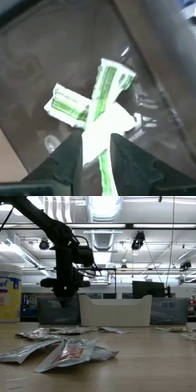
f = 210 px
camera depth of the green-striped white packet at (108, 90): 5.6 inches
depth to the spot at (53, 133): 6.2 inches
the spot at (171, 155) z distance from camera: 6.3 inches
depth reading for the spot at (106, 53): 5.9 inches
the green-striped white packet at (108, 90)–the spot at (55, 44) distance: 2.0 inches
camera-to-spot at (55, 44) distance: 5.9 inches
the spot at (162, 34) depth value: 5.7 inches
